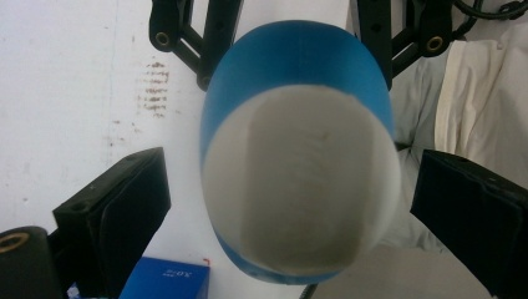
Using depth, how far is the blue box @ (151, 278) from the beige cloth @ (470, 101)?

about 52.6 cm

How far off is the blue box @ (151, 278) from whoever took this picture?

about 33.5 cm

